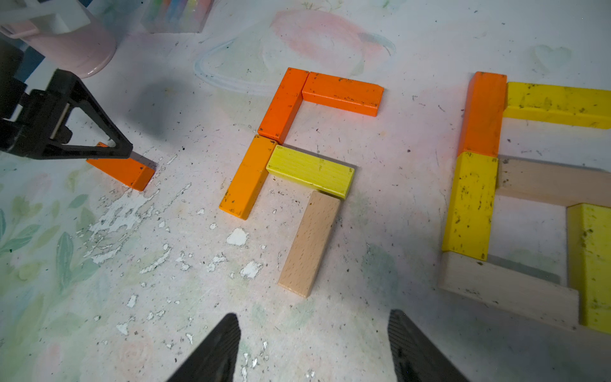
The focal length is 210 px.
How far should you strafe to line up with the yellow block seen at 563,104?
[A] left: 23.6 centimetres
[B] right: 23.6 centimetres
[B] right: 23.6 centimetres
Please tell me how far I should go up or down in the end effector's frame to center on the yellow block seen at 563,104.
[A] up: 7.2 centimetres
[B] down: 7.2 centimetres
[A] up: 7.2 centimetres
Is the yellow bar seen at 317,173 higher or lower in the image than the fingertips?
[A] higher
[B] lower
[A] higher
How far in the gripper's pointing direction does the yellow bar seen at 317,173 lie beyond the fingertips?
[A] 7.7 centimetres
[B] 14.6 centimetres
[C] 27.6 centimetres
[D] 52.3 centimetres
[B] 14.6 centimetres
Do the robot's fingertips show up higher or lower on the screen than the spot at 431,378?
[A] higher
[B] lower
[A] higher
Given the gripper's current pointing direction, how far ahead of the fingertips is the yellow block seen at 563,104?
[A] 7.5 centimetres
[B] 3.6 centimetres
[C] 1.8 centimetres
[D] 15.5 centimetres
[D] 15.5 centimetres
